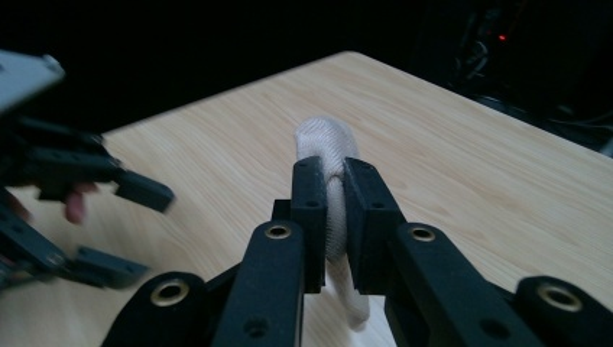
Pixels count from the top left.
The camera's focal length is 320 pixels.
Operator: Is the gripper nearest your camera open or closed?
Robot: Closed on a pale cloth item
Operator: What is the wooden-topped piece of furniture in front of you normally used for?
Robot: Putting things on
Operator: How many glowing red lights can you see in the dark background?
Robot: One
Operator: Is distance camera to the lifted sock at (326, 155) smaller than 28 cm?
Robot: Yep.
Operator: The spot at (464, 265) or the spot at (363, 88): which one is farther away from the camera?
Robot: The spot at (363, 88) is further away.
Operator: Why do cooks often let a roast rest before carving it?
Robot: Resting helps the meat keep more of its juices when it is cut.
Operator: Who's closer to the camera, the spot at (213, 300) or the spot at (474, 252)?
Robot: Pretty sure it's the spot at (213, 300).
